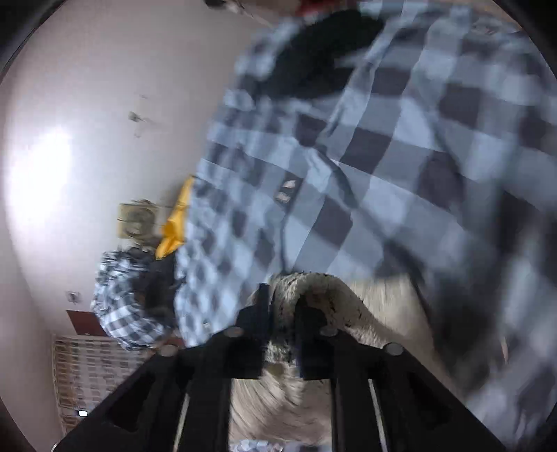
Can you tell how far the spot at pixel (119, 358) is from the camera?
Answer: About 2163 mm.
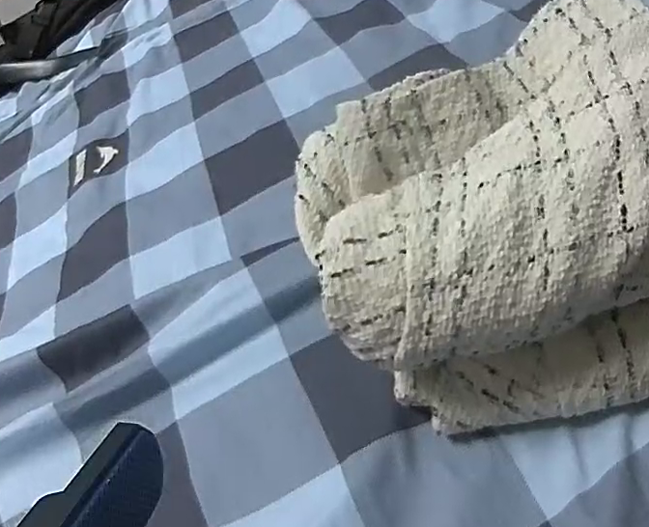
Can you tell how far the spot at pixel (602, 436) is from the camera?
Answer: About 259 mm.
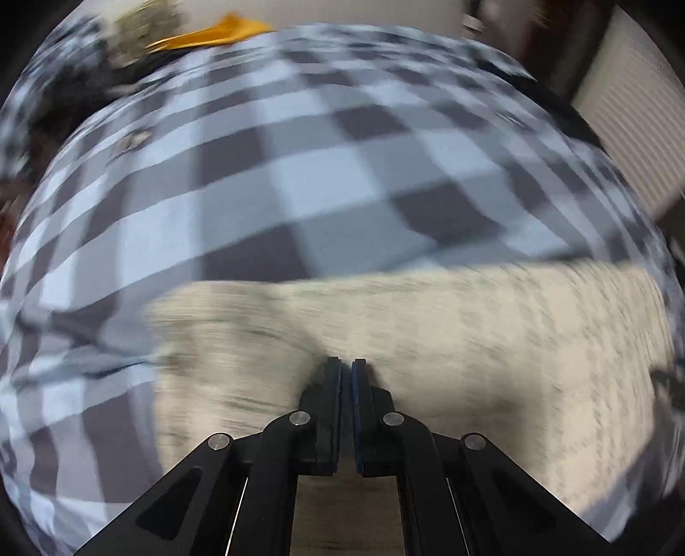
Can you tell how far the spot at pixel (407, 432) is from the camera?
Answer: About 72 mm.
